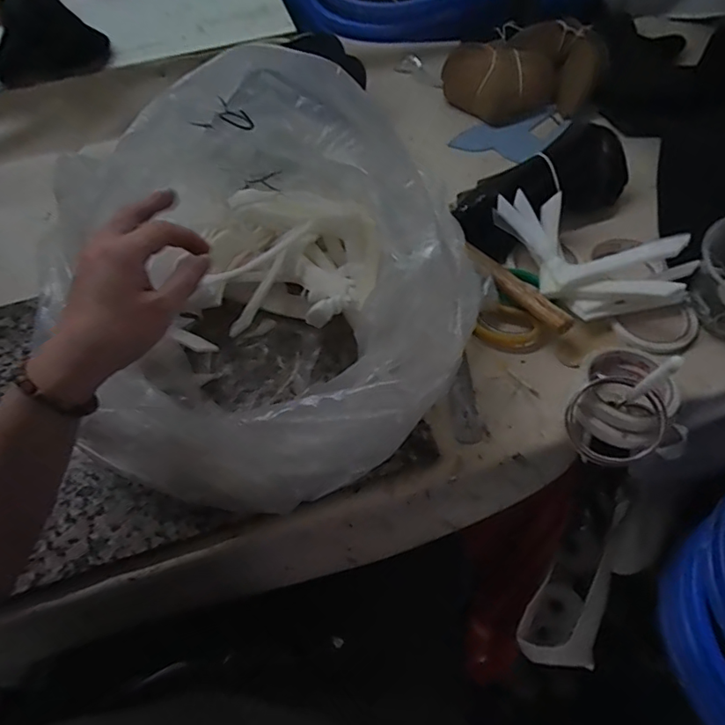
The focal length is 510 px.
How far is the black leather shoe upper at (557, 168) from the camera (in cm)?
65.1
